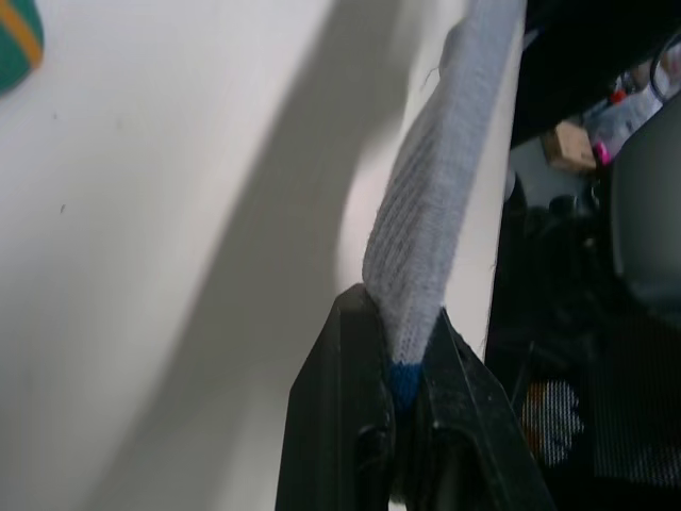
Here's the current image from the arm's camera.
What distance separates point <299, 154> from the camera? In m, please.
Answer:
0.18 metres
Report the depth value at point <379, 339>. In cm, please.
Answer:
7 centimetres
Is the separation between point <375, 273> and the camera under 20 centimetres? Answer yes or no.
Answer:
yes
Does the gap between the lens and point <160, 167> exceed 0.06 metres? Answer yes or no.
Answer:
yes
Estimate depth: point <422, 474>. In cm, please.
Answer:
6 centimetres
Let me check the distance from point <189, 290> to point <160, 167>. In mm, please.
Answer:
45 millimetres
